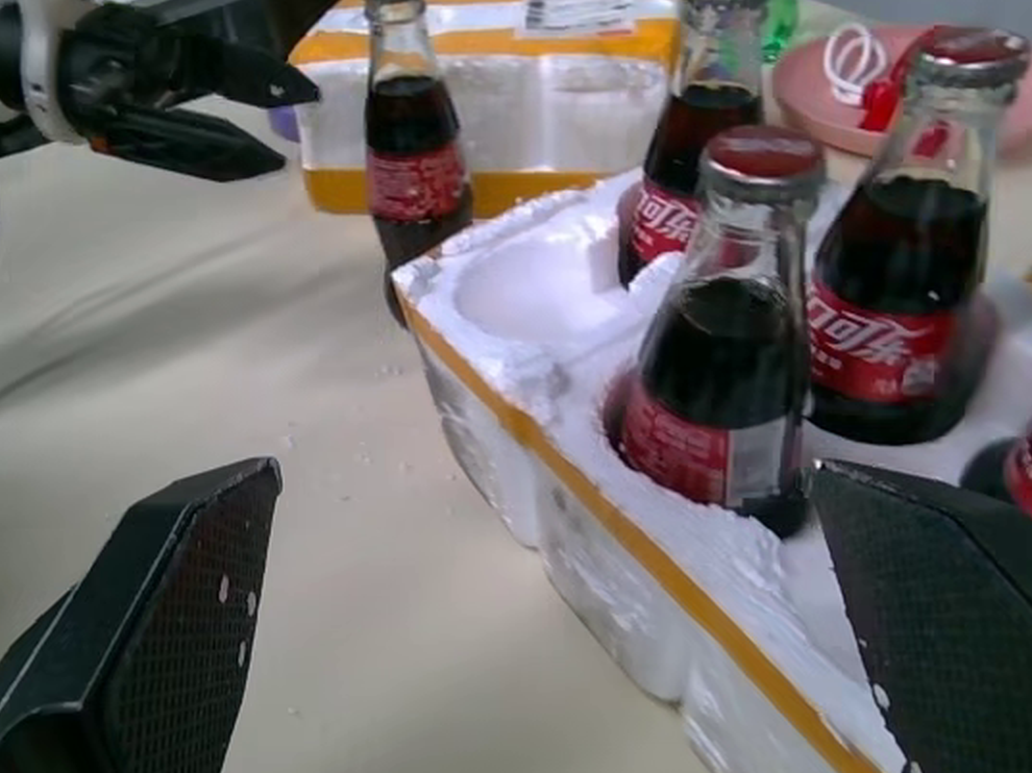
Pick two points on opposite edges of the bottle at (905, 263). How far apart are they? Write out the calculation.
Real size: about 12.4 cm
Opposite edges: (878, 442), (942, 29)
Size in the image = sqrt((942 - 878)^2 + (442 - 29)^2) = 418 px
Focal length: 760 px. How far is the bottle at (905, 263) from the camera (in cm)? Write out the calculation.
Depth = focal length * real size / size in the image = 760 * 12.4 / 418 = 22.5 cm
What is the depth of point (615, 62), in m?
0.431
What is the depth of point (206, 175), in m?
0.342
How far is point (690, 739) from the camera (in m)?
0.257
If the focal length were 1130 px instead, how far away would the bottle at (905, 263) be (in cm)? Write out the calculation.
Depth = focal length * real size / size in the image = 1130 * 12.4 / 418 = 33.5 cm
